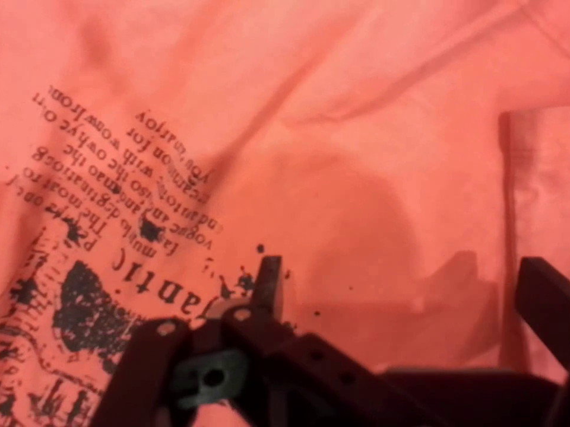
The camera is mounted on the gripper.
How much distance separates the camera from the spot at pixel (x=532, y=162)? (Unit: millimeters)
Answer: 173
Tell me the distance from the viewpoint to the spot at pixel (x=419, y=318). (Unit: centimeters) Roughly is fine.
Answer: 19
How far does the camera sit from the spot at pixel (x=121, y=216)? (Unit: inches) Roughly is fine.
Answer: 8
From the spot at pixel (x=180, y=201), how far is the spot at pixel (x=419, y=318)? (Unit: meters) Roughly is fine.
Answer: 0.12
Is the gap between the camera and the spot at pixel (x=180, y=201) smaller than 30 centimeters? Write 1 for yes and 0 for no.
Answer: 1
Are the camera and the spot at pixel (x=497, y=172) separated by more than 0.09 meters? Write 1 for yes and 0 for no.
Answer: 1
